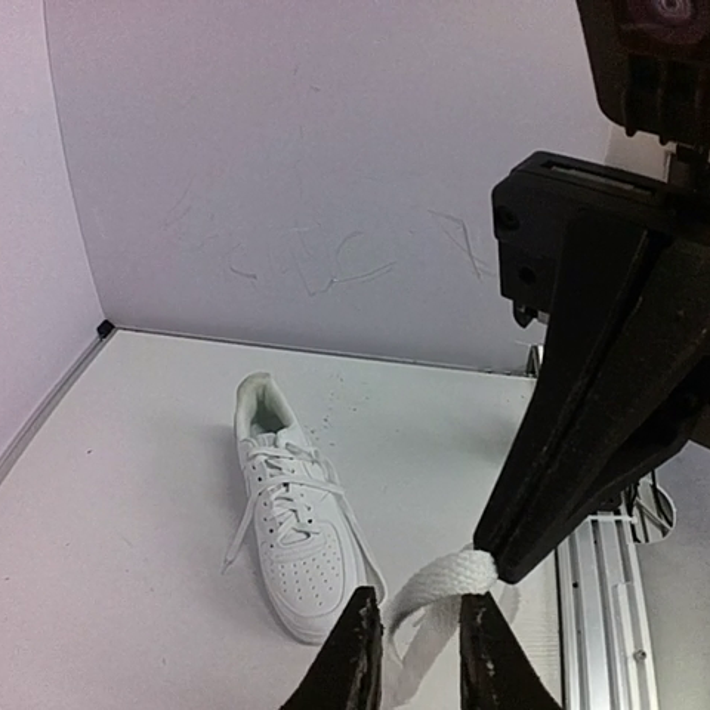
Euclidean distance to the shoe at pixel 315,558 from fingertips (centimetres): 37.3
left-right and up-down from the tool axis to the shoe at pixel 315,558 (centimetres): left 10.2, down 27.0
